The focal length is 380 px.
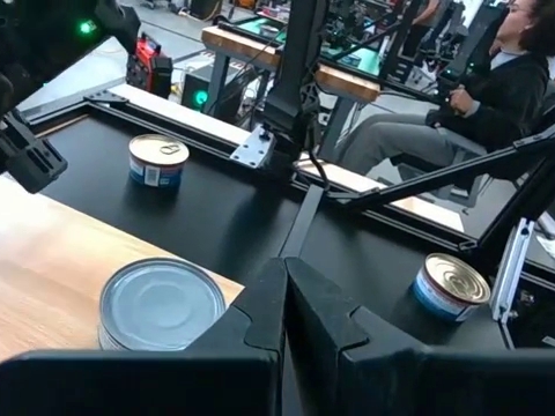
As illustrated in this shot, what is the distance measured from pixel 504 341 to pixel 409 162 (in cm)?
165.7

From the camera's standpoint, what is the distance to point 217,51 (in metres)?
1.73

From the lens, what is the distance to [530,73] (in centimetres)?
166.4

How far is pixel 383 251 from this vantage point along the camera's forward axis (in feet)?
1.93

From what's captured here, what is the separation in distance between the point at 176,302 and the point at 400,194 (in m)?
0.45

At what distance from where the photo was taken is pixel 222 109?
207.5cm

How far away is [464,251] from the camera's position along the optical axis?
63.0cm

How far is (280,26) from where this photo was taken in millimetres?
2047

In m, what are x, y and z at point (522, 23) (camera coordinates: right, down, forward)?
(1.041, -0.787, 1.664)

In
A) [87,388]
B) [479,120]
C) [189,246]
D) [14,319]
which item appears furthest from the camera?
[479,120]

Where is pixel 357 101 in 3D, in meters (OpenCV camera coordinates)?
(0.346, -0.464, 1.656)

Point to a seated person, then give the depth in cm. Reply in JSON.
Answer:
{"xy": [482, 81], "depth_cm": 171.5}

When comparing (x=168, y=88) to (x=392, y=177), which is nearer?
(x=392, y=177)

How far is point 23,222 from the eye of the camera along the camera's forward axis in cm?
35.3

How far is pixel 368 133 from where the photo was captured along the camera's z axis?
213.5 cm

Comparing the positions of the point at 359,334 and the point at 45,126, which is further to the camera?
the point at 45,126

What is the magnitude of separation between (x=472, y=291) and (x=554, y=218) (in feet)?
10.40

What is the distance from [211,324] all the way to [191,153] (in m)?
0.46
